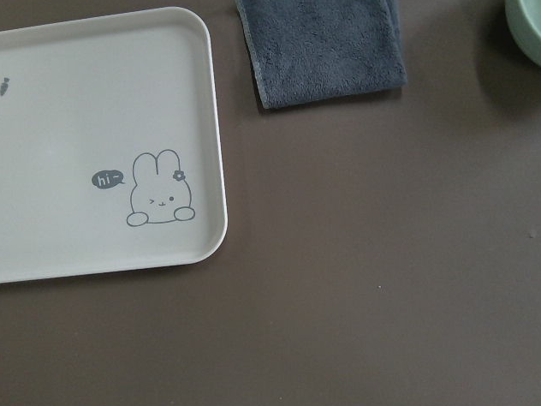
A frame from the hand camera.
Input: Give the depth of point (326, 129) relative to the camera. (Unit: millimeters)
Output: 336 millimeters
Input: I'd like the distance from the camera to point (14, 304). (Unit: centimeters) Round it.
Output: 34 centimeters
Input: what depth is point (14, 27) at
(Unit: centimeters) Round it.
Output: 36 centimeters
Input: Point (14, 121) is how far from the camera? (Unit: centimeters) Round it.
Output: 36 centimeters
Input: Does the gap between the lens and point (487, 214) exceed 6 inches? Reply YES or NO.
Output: YES
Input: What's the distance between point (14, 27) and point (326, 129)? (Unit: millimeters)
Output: 303 millimeters
